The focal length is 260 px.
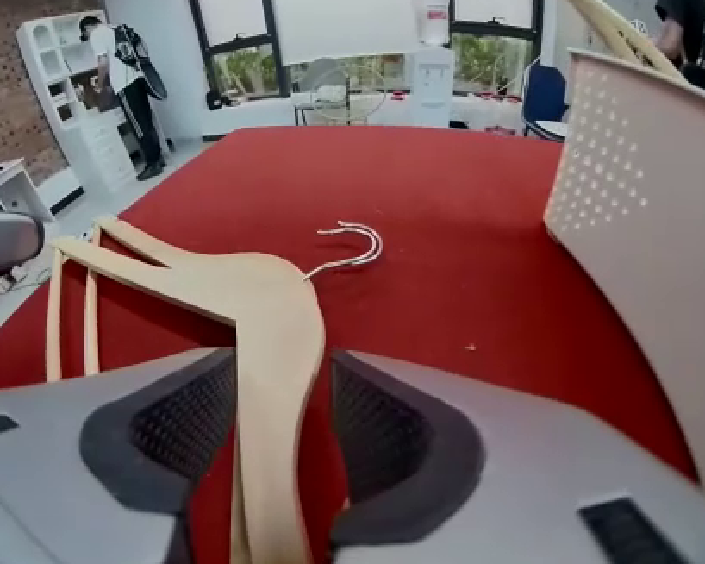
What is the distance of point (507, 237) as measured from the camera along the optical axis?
21.7cm

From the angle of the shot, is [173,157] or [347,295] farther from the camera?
[173,157]

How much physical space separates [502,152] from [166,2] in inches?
136.95

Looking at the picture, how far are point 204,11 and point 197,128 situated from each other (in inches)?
57.06

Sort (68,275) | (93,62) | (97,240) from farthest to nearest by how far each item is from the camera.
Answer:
1. (93,62)
2. (97,240)
3. (68,275)

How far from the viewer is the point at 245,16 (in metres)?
1.670

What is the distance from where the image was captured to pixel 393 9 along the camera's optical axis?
1675mm

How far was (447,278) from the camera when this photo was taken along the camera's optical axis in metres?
0.190

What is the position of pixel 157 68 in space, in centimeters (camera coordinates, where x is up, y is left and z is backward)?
(246.6, 217.6, -181.2)

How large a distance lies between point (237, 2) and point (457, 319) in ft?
11.027

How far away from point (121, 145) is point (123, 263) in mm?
3090

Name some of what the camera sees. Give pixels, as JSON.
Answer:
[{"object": "wooden hanger", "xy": [280, 300]}]

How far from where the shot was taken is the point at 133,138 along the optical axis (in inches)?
80.33

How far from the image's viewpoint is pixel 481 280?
189mm

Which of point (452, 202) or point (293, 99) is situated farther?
point (293, 99)

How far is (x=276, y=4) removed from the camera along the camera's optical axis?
1.604 meters

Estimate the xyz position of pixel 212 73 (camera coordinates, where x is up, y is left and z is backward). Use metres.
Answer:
(2.455, 1.549, -2.145)

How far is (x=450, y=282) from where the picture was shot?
188mm
